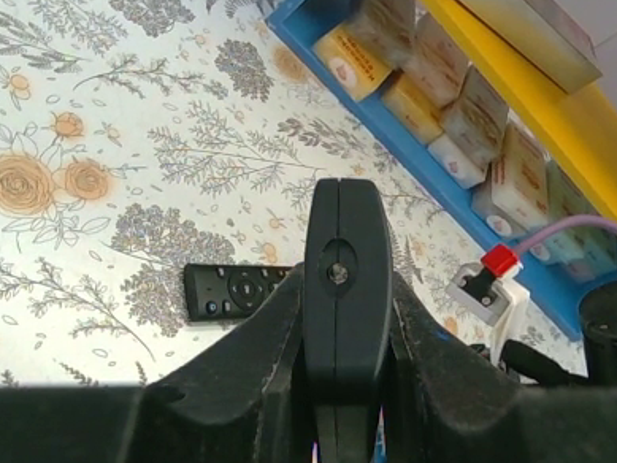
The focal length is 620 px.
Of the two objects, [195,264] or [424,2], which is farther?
[424,2]

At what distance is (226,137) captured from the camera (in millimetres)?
496

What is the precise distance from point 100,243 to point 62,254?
2.5 centimetres

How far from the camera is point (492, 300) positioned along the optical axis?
388mm

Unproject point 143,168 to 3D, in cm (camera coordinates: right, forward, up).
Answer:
(-11.3, 43.5, 4.3)

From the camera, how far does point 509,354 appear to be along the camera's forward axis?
389 millimetres

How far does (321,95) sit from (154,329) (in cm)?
29.6

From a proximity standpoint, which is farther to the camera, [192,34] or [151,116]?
[192,34]

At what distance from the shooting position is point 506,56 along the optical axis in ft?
1.84

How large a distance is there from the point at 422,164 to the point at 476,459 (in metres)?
0.62

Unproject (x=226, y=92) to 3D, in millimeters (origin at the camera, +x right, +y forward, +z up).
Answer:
(-67, 514, 114)

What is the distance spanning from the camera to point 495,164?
2.176 feet

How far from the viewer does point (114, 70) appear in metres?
0.45

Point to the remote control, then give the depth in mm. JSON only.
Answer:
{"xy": [222, 292], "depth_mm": 421}

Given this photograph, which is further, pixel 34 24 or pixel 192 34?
pixel 192 34

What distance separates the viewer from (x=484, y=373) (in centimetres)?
8.3

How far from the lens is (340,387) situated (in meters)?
0.09

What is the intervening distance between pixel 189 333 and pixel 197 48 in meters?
0.24
